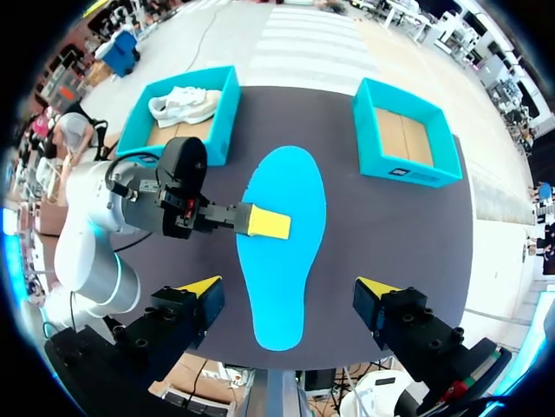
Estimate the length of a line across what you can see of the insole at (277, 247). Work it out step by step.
Physical size ~ 7.7 cm
Opposite edges: (237, 241), (315, 253)
Size in the image = sqrt((315 - 237)**2 + (253 - 241)**2) = 79 px
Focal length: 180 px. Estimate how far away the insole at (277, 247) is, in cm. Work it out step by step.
Distance = focal length * physical size / size in the image = 180 * 7.7 / 79 = 17.5 cm
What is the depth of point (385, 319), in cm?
6.6
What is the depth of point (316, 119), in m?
0.541
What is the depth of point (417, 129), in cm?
56.1
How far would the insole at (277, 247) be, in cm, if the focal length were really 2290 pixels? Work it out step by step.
Distance = focal length * physical size / size in the image = 2290 * 7.7 / 79 = 223.2 cm
